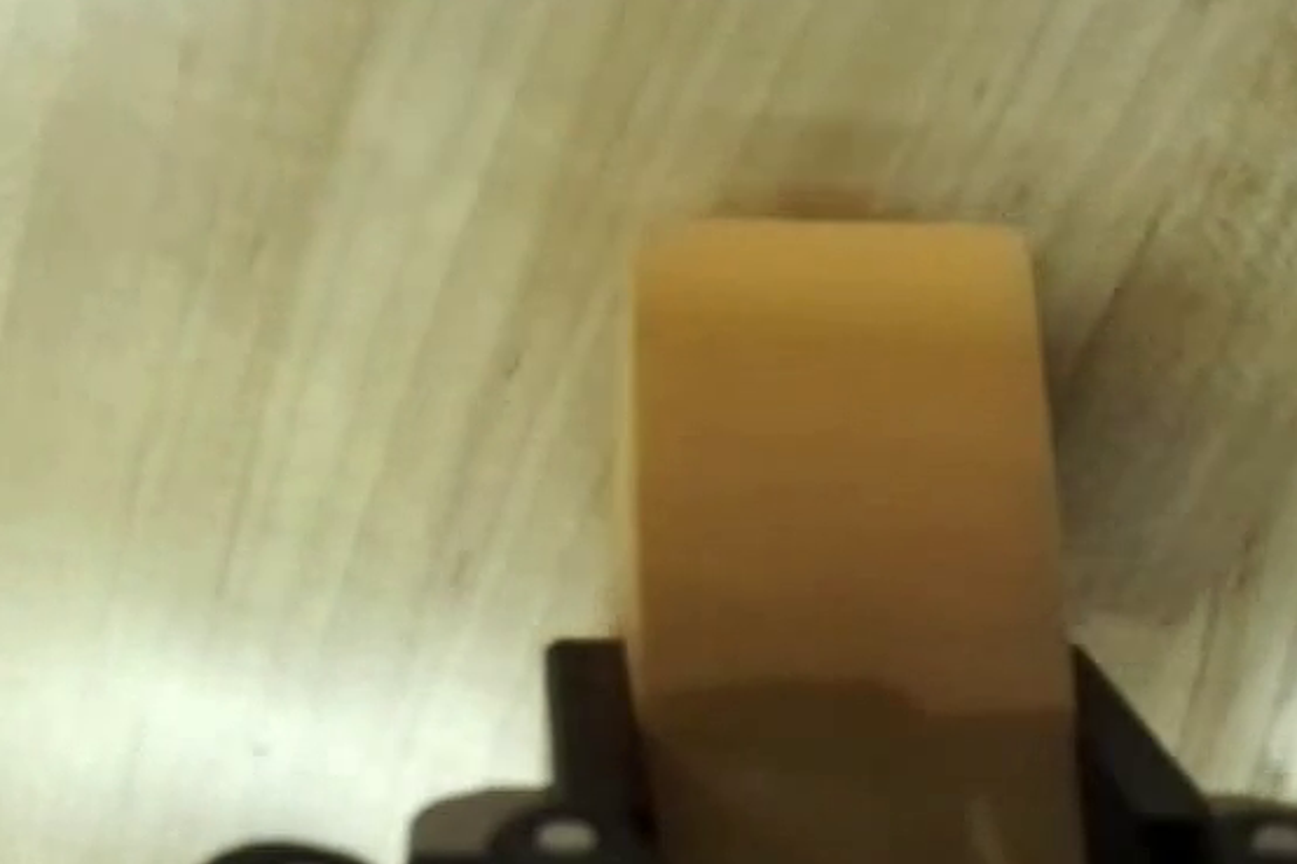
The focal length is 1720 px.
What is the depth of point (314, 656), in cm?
20.0
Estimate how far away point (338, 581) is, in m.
0.195
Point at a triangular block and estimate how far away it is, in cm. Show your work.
Position in the image: (843, 453)
Endpoints: (621, 656), (1063, 629)
Size in pixels = √((1063 − 621)² + (656 − 629)²) = 443 px
Real size ≈ 3.8 cm
Depth = focal length × real size ÷ size in pixels = 1720 × 3.8 ÷ 443 = 14.8 cm
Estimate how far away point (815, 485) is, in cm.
15.2
